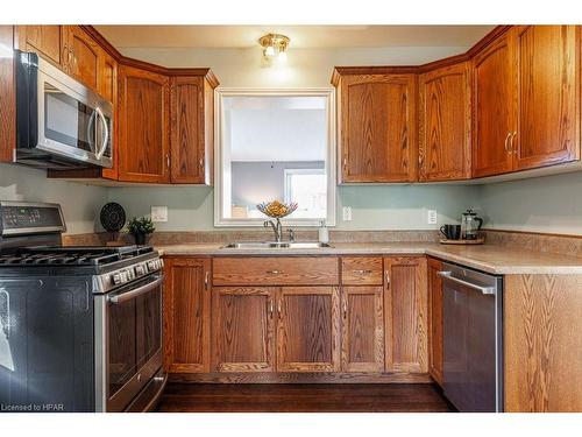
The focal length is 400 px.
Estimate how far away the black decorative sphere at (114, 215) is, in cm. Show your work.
Edges: (112, 201), (112, 232)
Real size: about 22.4 cm
Apparent size = 232 - 201 = 31 px
Depth = focal length * real size / apparent size = 400 * 22.4 / 31 = 289.0 cm
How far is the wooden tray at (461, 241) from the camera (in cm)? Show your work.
Edges: (439, 242), (484, 241)
Real size: about 30.9 cm
Apparent size = sqrt((484 - 439)^2 + (242 - 241)^2) = 45 px
Depth = focal length * real size / apparent size = 400 * 30.9 / 45 = 274.7 cm
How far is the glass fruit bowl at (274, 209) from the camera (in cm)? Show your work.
Edges: (256, 205), (295, 210)
Real size: about 29.1 cm
Apparent size = sqrt((295 - 256)^2 + (210 - 205)^2) = 39 px
Depth = focal length * real size / apparent size = 400 * 29.1 / 39 = 298.5 cm
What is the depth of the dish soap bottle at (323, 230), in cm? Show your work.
Edges: (323, 219), (323, 244)
Real size: about 18.2 cm
Apparent size = 244 - 219 = 25 px
Depth = focal length * real size / apparent size = 400 * 18.2 / 25 = 291.2 cm
